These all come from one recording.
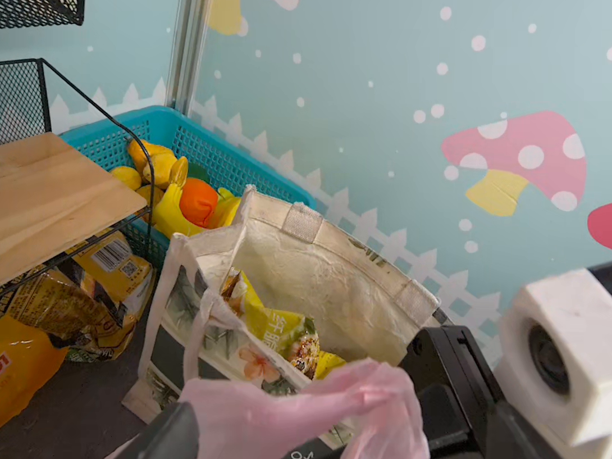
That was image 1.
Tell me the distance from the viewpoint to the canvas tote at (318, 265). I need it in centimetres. The camera is 44.2 cm from the canvas tote at (318, 265).
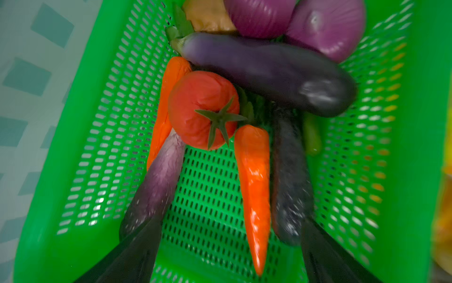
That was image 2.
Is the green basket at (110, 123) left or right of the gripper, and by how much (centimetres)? 11.8 cm to the left.
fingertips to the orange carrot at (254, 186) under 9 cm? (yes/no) Yes.
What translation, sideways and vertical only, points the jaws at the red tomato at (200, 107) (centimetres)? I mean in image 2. Adjust 2.3 cm to the left and 4.6 cm up.
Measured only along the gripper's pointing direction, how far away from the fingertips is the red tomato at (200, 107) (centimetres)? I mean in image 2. 7.4 cm or so.
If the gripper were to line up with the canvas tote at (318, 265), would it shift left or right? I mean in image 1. left
